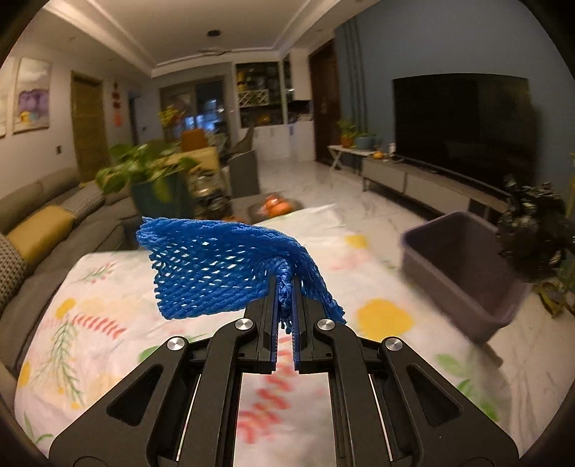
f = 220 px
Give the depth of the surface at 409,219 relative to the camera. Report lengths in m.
~1.61 metres

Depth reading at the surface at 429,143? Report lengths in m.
~1.48 metres

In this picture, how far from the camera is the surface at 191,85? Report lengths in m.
~3.68 metres

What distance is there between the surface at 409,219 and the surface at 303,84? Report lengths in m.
~3.53 metres

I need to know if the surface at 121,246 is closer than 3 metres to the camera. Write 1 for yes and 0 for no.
1

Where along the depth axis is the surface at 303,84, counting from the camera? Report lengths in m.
~3.67 metres

